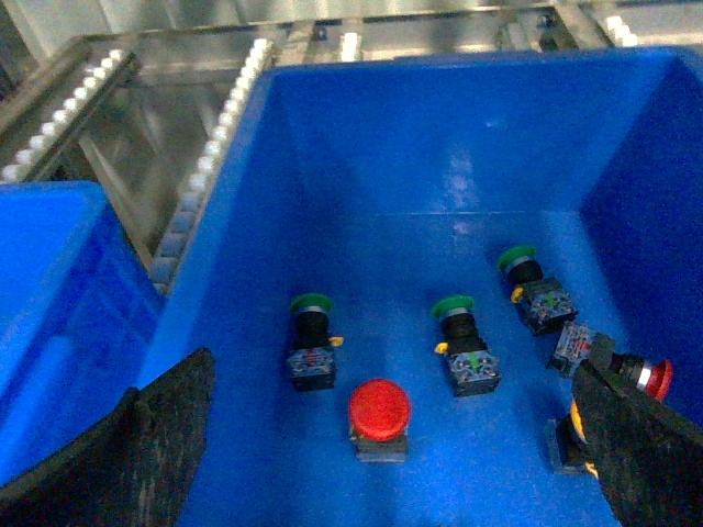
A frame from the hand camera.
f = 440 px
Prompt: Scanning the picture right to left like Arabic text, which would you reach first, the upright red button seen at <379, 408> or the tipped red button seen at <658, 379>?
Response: the tipped red button

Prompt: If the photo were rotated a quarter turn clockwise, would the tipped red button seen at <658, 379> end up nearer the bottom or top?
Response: bottom

